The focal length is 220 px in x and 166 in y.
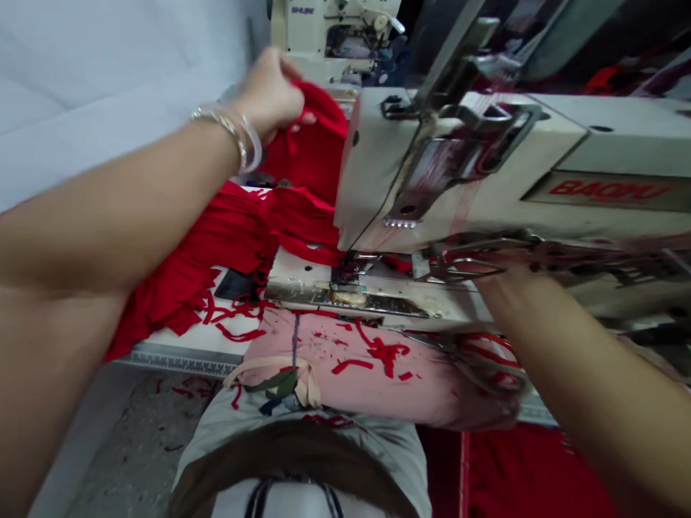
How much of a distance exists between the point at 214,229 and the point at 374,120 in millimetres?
327

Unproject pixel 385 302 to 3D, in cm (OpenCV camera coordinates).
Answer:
(4.4, 6.8, 27.9)

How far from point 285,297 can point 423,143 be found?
21.7 cm

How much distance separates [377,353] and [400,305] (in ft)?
0.344

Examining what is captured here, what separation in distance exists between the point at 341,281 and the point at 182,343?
0.818ft

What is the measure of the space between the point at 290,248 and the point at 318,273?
57 millimetres

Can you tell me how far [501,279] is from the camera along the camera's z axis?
0.817 ft

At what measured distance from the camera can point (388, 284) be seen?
294mm

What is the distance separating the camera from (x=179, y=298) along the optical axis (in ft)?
0.865

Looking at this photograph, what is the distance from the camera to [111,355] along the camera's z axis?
22.9cm

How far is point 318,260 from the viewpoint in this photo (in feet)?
0.966

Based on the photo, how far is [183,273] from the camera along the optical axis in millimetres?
280

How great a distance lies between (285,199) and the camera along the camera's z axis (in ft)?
0.949

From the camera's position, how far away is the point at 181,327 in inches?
10.92

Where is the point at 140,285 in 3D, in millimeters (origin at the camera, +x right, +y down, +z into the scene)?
(-274, 48, 247)

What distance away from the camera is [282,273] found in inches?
10.79

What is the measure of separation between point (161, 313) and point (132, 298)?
0.048 meters

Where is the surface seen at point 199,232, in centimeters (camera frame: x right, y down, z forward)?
(-24.5, -6.1, 33.5)

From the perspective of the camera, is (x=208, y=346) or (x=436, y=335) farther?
(x=436, y=335)

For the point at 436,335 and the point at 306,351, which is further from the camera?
the point at 436,335

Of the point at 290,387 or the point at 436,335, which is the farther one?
the point at 436,335
